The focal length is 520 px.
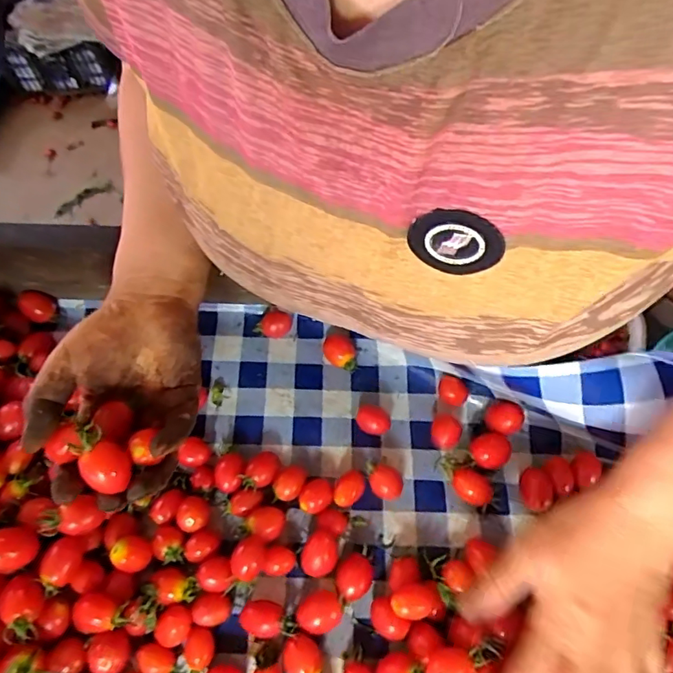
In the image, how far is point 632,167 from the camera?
6.58 inches

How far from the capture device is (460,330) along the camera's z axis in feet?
0.79

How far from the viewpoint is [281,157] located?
0.23 m

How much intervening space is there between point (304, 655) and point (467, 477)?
6.63 inches

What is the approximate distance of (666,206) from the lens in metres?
0.17

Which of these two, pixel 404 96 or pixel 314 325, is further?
pixel 314 325

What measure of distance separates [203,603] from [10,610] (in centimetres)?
12.2

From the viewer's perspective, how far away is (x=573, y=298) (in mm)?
209

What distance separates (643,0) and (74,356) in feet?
1.00

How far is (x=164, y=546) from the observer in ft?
1.20

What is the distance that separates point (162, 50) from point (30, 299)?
1.013 feet

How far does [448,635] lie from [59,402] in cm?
29.3

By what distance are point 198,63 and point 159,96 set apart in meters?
0.04

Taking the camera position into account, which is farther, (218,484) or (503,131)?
(218,484)

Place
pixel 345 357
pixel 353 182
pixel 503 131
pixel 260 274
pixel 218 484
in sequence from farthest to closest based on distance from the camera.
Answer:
1. pixel 345 357
2. pixel 218 484
3. pixel 260 274
4. pixel 353 182
5. pixel 503 131

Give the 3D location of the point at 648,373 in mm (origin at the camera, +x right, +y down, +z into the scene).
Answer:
(200, 24, 338)

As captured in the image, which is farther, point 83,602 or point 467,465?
point 467,465

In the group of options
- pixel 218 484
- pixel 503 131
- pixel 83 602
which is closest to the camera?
pixel 503 131

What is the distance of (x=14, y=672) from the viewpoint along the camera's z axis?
1.023 ft

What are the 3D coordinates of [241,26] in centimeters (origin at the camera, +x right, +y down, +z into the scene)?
(-3.7, -12.1, 20.2)

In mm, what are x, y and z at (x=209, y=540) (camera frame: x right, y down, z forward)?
(-92, 148, 370)

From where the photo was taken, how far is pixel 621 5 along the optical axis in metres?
0.15

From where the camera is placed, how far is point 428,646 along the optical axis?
0.34m
